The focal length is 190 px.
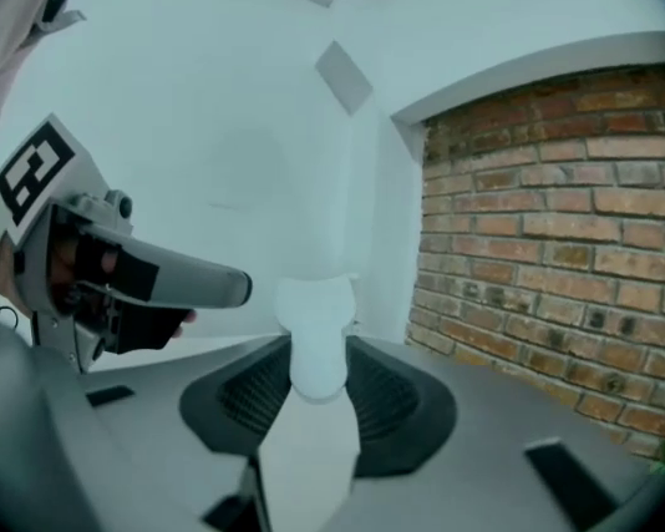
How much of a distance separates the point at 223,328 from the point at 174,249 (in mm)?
247

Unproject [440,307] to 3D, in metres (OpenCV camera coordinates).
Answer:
(0.321, 0.127, 0.529)

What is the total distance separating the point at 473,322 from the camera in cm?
44.0

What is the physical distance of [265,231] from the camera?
49.4 centimetres

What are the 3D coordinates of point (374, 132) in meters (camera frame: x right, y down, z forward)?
(0.130, -0.388, 0.471)

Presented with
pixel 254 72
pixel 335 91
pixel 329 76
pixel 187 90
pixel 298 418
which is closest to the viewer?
pixel 298 418

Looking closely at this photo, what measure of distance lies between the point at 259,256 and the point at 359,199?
1.093 feet

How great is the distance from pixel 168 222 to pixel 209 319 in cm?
27.6

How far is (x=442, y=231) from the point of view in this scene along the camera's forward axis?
0.518m

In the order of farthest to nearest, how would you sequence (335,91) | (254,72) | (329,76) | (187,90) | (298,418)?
(335,91) → (329,76) → (254,72) → (187,90) → (298,418)

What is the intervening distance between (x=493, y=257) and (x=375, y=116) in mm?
511

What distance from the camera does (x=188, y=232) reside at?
0.391 meters

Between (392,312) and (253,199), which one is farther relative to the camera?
(392,312)

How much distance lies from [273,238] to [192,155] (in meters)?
0.316

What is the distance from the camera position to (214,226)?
0.423m

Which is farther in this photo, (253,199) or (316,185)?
(316,185)

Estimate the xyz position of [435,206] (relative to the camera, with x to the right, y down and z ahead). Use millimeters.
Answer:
(322, -179, 532)

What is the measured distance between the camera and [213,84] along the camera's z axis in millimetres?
327

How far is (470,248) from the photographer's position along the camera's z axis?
17.74 inches

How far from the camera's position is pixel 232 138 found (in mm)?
397

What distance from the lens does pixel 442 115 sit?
454 mm

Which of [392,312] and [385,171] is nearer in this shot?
[385,171]

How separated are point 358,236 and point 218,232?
389 mm
